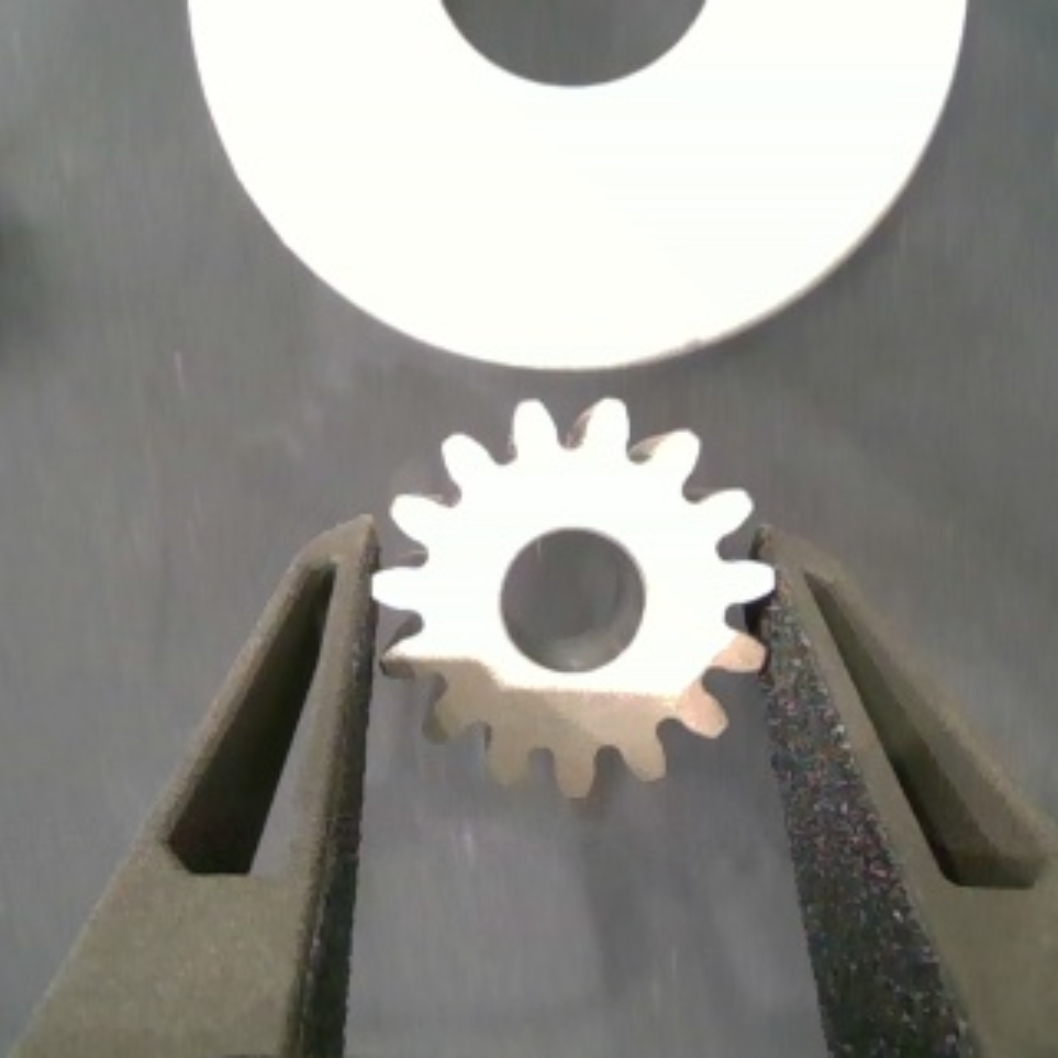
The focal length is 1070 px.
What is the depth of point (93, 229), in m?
0.197
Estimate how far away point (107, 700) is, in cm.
19.8
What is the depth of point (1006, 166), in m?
0.193
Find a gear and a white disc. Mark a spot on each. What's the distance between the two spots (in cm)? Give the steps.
Gear: pixel (591, 489), depth ≈ 10.5 cm
White disc: pixel (571, 229), depth ≈ 18.9 cm
Offset across the image ≈ 5.4 cm
Depth offset = 18.9 − 10.5 = 8.4 cm
Total distance = √(offset across the image² + depth offset²) = √(5.4² + 8.4²) = 10.0 cm
